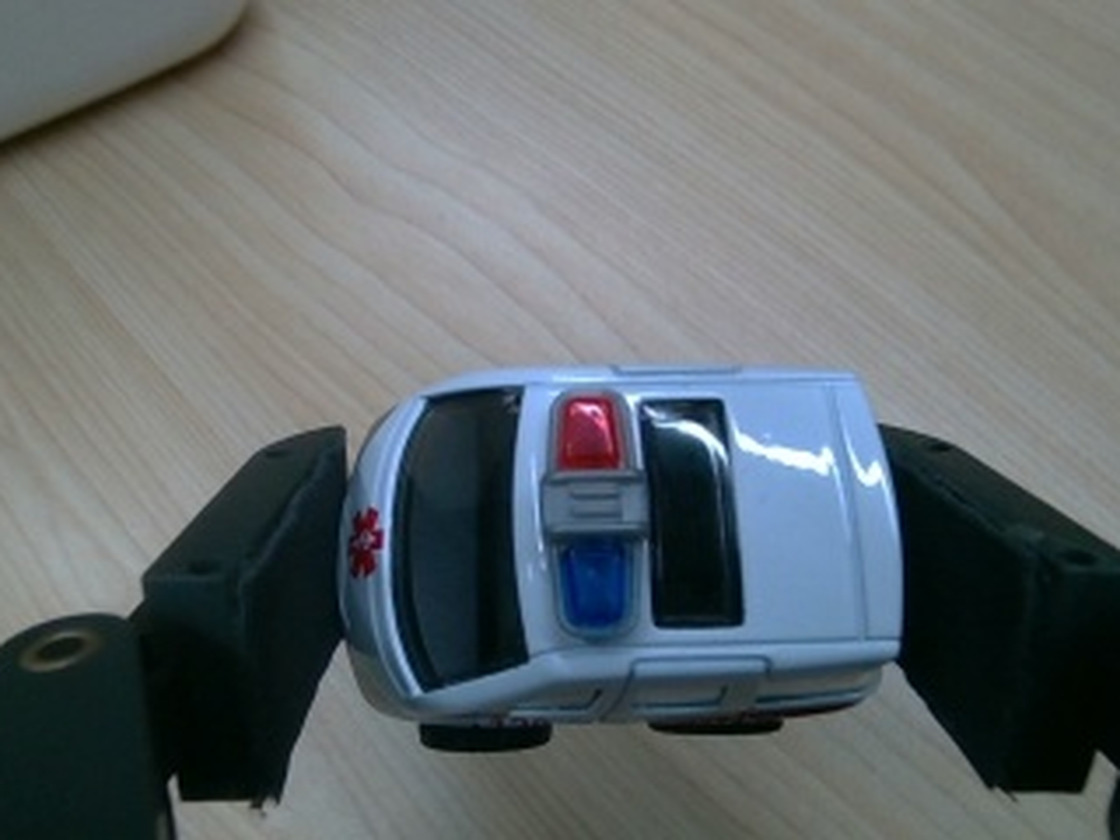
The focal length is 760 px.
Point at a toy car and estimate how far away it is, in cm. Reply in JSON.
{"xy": [621, 558], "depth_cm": 7.6}
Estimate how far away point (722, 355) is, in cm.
19.4
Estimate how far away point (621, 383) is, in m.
0.083
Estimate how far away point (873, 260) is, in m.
0.203
